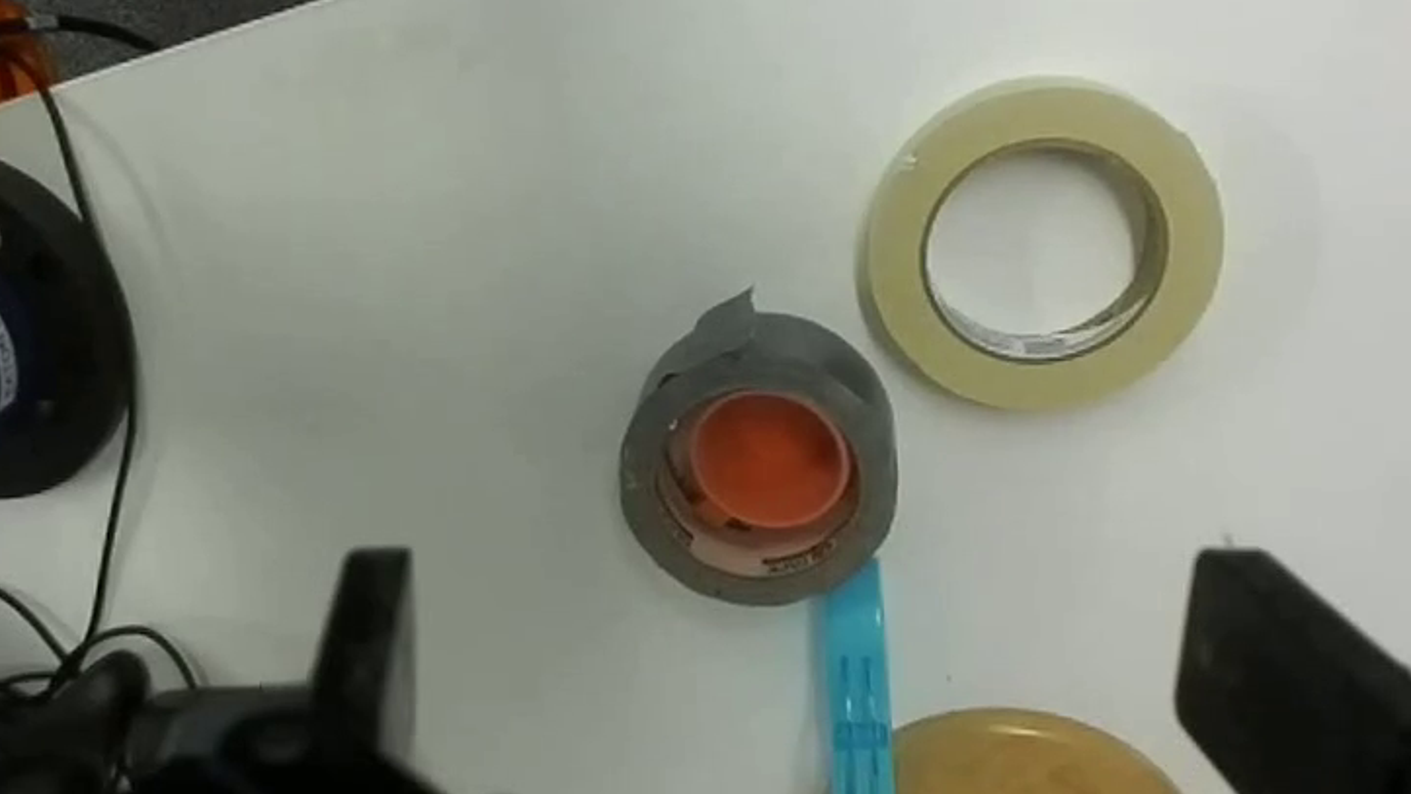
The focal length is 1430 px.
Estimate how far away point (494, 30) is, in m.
0.543
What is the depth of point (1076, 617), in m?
0.575
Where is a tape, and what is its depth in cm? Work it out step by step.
Pixel: (1068, 365)
Edge pixels: (891, 170), (1196, 323)
Apparent size = sqrt((1196 - 891)**2 + (323 - 170)**2) = 341 px
True size ~ 12.0 cm
Distance = focal length * true size / apparent size = 1430 * 12.0 / 341 = 50.3 cm
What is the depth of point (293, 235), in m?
0.591
